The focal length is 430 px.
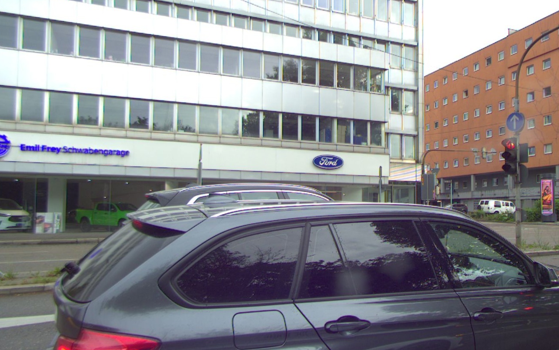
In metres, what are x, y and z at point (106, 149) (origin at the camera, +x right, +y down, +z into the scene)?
(-9.02, -1.23, 23.39)

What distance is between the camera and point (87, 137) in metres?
23.2

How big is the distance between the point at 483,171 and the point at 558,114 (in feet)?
61.6

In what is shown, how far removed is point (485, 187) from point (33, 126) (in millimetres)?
65707

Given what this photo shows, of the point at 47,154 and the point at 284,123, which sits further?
the point at 284,123

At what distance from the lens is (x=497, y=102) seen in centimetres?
6726

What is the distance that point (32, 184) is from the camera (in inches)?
1405

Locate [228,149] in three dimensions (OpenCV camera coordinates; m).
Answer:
(-2.92, -1.44, 25.32)

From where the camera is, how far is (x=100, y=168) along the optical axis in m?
23.4

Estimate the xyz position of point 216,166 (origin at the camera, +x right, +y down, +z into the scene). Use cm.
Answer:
(-359, -45, 2513)

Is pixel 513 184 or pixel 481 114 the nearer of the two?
pixel 513 184

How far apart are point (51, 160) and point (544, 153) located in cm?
6091

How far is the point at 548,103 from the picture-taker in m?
57.7

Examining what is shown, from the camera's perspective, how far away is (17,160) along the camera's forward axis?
22326mm

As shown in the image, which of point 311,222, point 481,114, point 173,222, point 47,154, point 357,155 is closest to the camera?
point 173,222

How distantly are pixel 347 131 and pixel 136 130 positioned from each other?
13.0m

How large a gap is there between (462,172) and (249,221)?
81.7m

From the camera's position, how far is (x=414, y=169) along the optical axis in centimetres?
3290

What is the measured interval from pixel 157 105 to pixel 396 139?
18.3 meters

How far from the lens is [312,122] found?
102 ft

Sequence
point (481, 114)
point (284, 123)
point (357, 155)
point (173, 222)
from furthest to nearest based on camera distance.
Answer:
1. point (481, 114)
2. point (284, 123)
3. point (357, 155)
4. point (173, 222)

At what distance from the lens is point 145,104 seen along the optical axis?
85.7 ft
